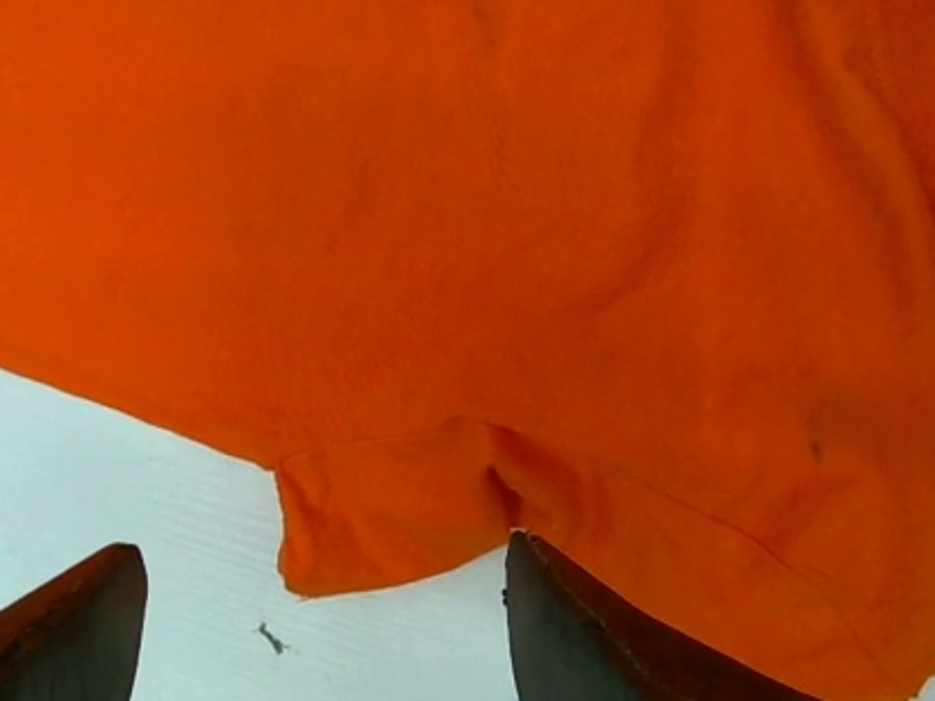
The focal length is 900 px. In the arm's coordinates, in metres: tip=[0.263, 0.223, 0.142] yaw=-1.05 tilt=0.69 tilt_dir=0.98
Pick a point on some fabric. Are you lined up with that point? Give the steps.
Fabric: pixel (626, 226)
Spot straight below the gripper: (476, 408)
Offset right in the picture ≈ 0.038 m
Offset up in the picture ≈ 0.050 m
Picture right, in the arm's axes = (cos(yaw), sin(yaw)) = (cos(-1.05), sin(-1.05)) = (0.498, -0.867)
Picture up, in the arm's axes = (-sin(yaw), cos(yaw)) = (0.867, 0.498)
Move = offset right × picture right + offset up × picture up = 0.038 × (0.498, -0.867) + 0.050 × (0.867, 0.498) = (0.062, -0.008) m
Goal = tip + move = (0.263, 0.223) + (0.062, -0.008) = (0.325, 0.215) m
Length of the move = √(0.062² + (-0.008)²) = 0.063 m
Lined up (within 0.02 m)? 0.063 ≥ 0.02, so no
